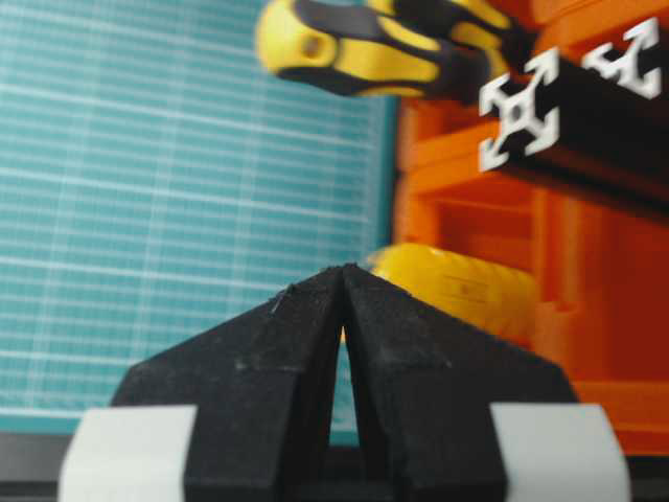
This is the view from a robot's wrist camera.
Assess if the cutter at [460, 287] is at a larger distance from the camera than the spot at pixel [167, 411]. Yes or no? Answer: Yes
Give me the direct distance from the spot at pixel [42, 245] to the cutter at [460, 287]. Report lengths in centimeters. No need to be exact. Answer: The distance is about 24 cm.
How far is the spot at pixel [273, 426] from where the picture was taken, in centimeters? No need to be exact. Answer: Maybe 8 cm.
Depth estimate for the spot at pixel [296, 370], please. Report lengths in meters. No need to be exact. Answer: Close to 0.09 m.
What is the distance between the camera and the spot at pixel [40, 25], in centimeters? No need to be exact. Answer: About 38 cm from the camera.
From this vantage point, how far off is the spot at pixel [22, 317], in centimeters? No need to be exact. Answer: 35 cm, roughly.
